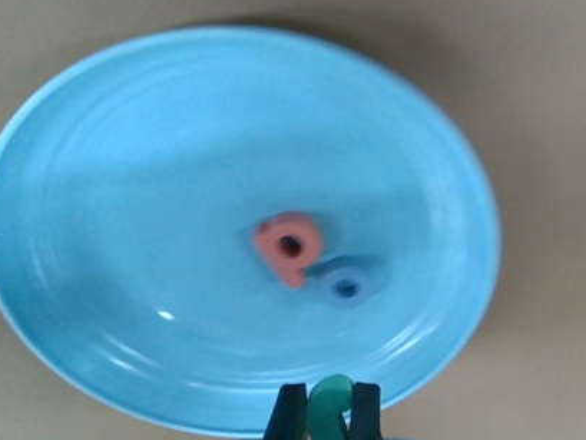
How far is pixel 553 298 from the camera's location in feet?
0.88

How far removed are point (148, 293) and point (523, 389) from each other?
21.0cm

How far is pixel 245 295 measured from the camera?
260mm

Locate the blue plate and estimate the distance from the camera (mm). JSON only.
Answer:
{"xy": [116, 172], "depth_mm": 226}

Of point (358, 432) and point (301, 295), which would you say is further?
point (301, 295)

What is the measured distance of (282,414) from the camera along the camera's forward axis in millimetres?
143

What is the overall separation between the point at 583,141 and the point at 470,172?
0.197 ft

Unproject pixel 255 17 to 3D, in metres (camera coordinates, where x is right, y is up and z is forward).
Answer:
(-0.013, 0.073, 0.201)

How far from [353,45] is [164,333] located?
15.9cm

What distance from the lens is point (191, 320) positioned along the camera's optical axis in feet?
0.88

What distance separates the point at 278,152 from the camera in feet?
0.72

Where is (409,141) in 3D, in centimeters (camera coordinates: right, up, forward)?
(4.5, 3.0, 21.0)

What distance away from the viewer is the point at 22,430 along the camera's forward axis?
329 mm

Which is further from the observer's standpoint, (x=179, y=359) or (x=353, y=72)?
(x=179, y=359)

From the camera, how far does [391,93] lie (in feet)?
0.65

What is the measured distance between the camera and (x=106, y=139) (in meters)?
0.22

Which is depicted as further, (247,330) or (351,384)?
(247,330)

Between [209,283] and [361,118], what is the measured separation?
0.338ft
